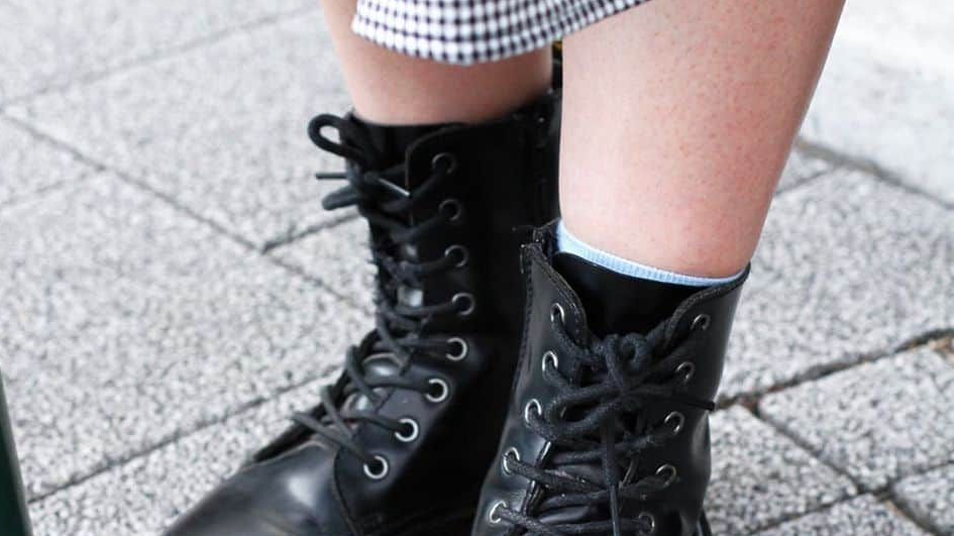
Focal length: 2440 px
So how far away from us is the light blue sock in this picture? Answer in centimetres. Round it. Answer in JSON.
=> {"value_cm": 89}
